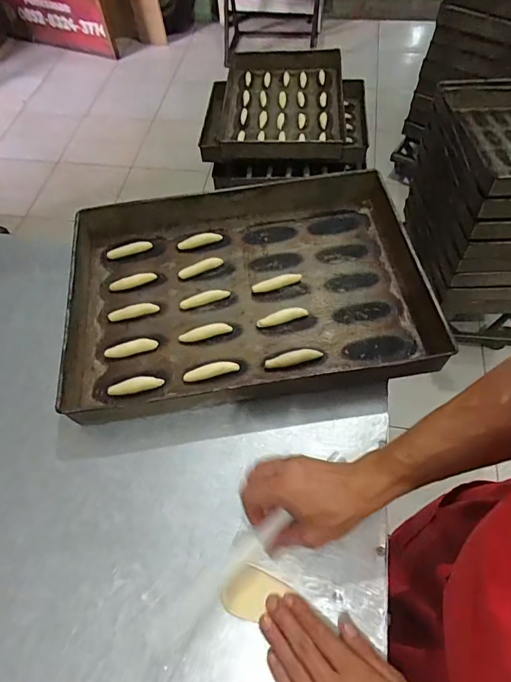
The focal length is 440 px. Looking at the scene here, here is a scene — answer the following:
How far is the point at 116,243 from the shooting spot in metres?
0.747

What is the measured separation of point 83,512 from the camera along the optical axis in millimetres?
539

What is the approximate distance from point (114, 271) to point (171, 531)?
1.396ft

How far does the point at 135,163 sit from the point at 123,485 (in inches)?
72.21

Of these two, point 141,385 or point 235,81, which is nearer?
point 141,385

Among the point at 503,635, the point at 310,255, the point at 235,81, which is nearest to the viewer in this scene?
the point at 503,635

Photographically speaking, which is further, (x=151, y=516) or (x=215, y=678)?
(x=151, y=516)

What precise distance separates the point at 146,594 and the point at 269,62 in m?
1.496

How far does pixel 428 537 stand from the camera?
57.4 centimetres

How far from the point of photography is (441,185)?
51.20 inches

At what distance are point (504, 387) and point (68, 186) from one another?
7.049ft

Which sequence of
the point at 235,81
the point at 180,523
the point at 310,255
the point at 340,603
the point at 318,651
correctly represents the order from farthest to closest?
the point at 235,81 > the point at 310,255 > the point at 180,523 > the point at 340,603 > the point at 318,651

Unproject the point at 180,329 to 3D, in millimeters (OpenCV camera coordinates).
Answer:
(-114, -17, 663)

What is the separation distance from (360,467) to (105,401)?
35.0cm

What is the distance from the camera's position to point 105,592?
49.2 cm

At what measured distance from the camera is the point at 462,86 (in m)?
1.345

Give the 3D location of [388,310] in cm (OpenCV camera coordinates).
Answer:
(20.1, -4.7, 66.3)

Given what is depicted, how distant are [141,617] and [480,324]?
4.816 feet

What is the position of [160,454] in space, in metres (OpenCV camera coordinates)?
(-0.122, 0.146, 0.565)

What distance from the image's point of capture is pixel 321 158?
1.240 metres

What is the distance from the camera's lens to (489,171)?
1107 mm

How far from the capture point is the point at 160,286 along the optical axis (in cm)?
70.5

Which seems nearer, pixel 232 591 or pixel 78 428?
pixel 232 591
